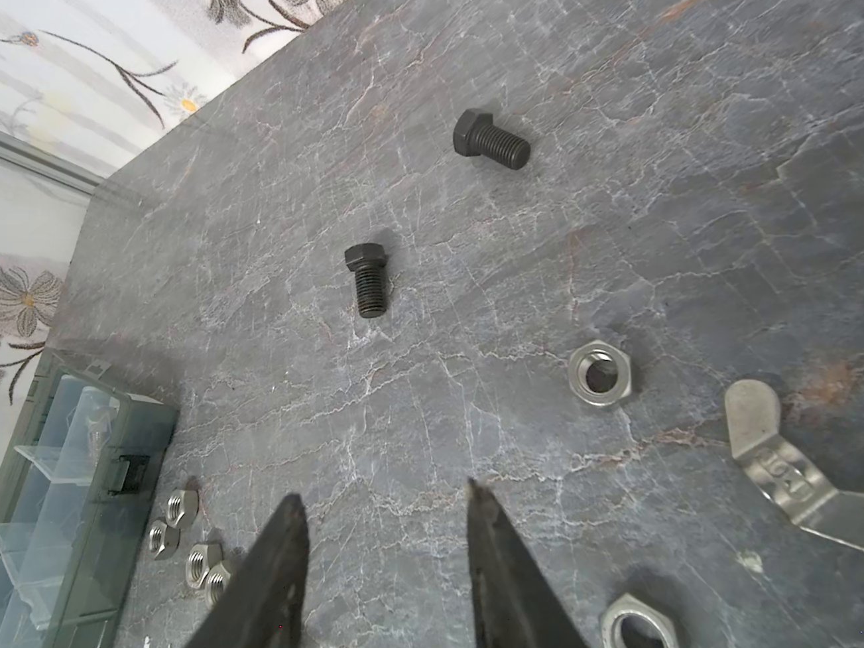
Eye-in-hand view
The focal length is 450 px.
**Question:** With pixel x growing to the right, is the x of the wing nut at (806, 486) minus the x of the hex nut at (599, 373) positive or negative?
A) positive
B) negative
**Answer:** A) positive

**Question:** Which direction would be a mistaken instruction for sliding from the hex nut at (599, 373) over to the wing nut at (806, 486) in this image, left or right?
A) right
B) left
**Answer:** B) left

